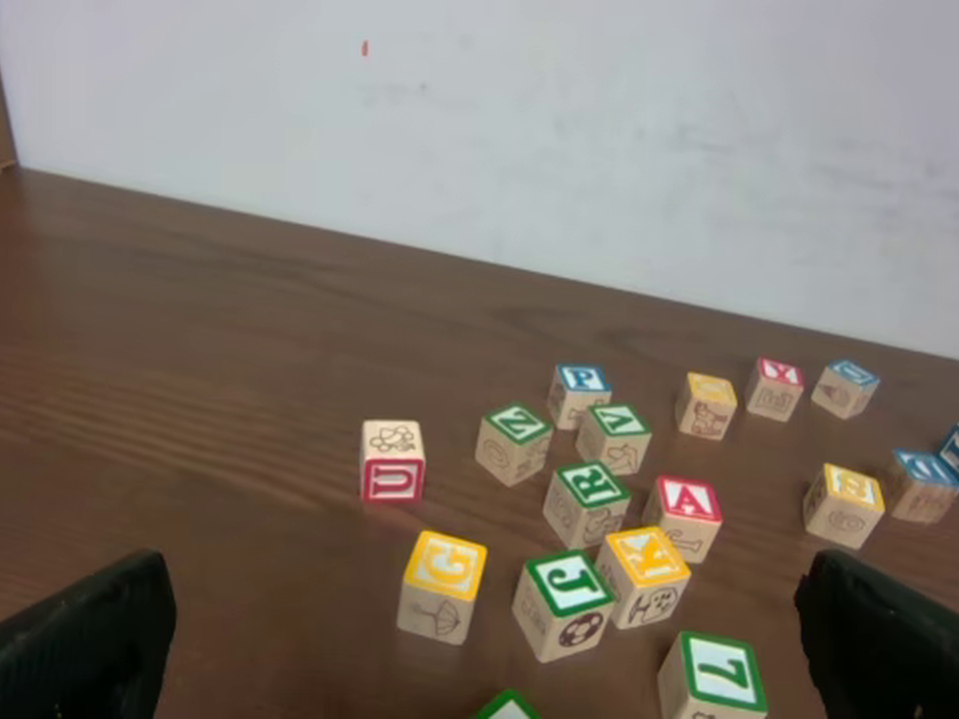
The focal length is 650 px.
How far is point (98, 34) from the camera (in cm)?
58.3
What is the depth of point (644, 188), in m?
0.572
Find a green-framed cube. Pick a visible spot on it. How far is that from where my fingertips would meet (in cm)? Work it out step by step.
Where the fingertips would meet: at (475, 589), depth ≈ 9.5 cm
Green-framed cube: at (514, 432), depth ≈ 35.1 cm
Ahead = object depth - fingertip depth = 35.1 - 9.5 = 25.6 cm
Right of the fingertips ≈ 1.8 cm
Down from the fingertips ≈ 0.5 cm
Distance = √(ahead² + right² + down²) = √(25.6² + 1.8² + 0.5²) = 25.7 cm
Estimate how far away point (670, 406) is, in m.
0.457
